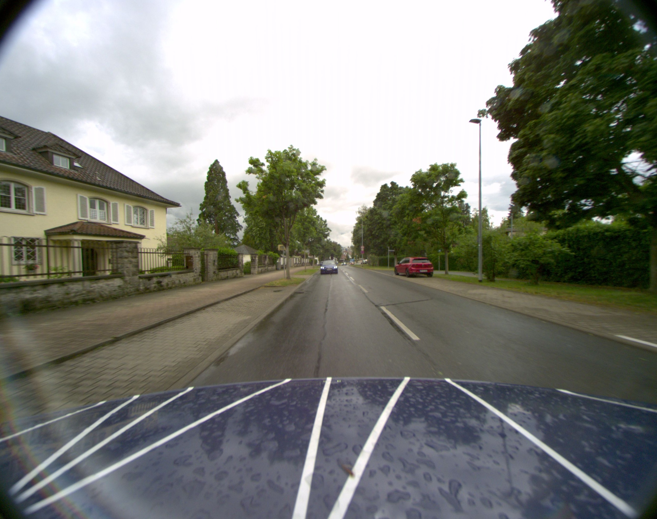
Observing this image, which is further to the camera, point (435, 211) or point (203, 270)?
point (435, 211)

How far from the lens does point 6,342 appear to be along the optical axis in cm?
415

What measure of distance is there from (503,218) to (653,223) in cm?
2405

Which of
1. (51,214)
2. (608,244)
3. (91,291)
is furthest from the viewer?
(51,214)

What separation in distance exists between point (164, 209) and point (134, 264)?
13.9m

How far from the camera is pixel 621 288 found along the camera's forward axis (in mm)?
10639

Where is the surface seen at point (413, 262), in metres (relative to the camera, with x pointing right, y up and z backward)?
(5.72, -0.06, -15.79)

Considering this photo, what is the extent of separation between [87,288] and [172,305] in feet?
7.80

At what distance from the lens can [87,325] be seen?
519cm

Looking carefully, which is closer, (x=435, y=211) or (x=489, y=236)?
(x=489, y=236)

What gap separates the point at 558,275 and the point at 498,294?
8322 millimetres

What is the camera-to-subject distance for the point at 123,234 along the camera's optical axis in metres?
15.4

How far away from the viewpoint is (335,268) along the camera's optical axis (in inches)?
1004

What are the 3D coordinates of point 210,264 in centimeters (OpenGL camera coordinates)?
(-737, -14, -1430)

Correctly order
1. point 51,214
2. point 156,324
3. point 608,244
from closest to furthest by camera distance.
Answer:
1. point 156,324
2. point 608,244
3. point 51,214

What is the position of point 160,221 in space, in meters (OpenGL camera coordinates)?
(-14.25, 3.43, -19.45)

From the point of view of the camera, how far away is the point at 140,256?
360 inches

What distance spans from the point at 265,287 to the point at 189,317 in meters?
6.51

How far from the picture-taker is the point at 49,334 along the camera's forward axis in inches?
182

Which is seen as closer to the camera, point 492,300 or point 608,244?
point 492,300

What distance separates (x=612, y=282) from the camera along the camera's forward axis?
11.1 metres

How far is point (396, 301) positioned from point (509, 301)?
11.8ft

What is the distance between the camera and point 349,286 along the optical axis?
13533mm
